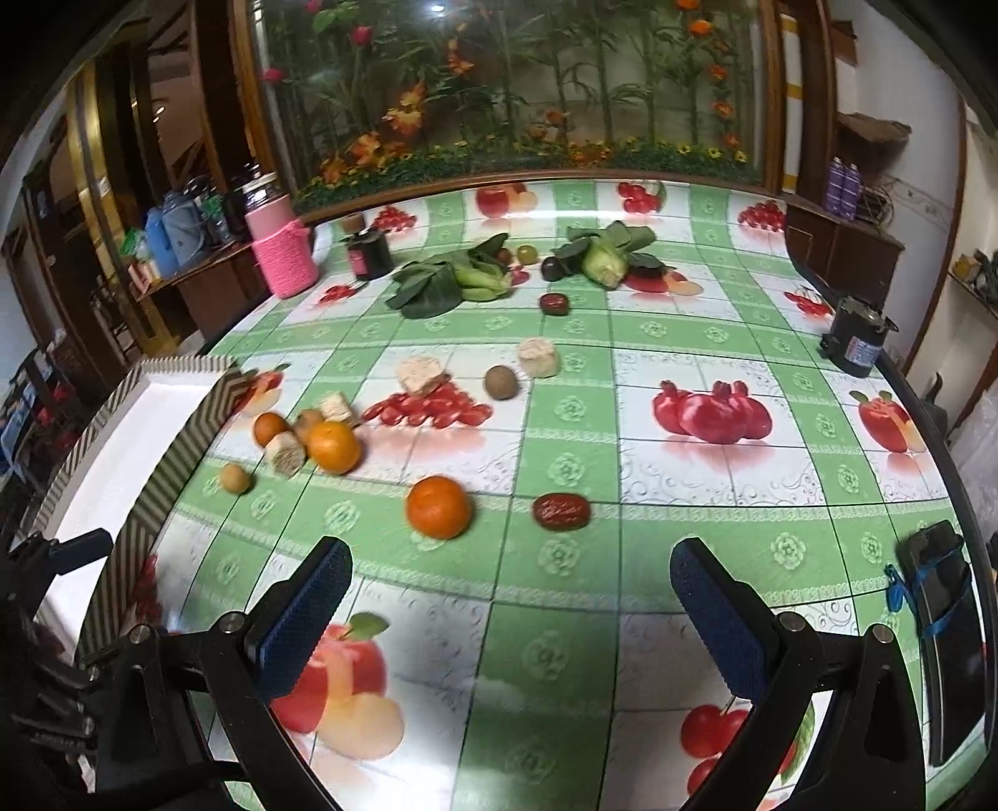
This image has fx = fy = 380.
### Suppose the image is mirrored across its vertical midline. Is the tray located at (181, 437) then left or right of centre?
right

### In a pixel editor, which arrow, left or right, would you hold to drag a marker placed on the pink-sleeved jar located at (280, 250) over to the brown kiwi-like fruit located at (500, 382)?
right

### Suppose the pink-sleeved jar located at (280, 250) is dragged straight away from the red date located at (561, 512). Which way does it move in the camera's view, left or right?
left

